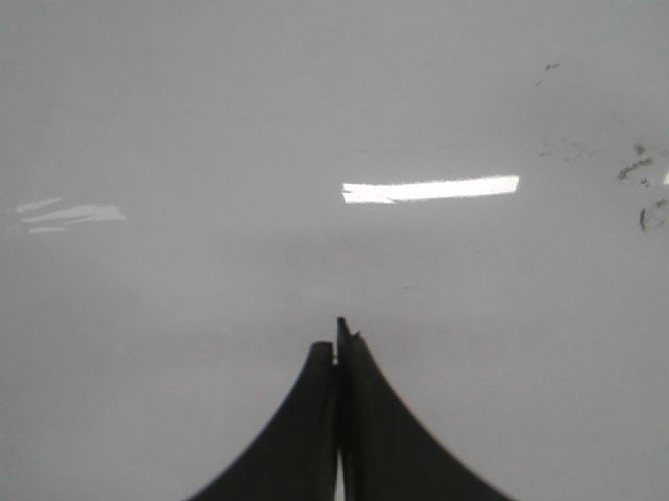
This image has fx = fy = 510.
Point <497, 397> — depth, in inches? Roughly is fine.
around 14 in
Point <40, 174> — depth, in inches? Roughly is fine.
around 16 in
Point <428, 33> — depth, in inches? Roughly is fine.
around 14 in
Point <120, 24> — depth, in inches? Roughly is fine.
around 15 in
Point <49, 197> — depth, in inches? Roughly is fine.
around 16 in
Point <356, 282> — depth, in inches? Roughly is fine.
around 15 in
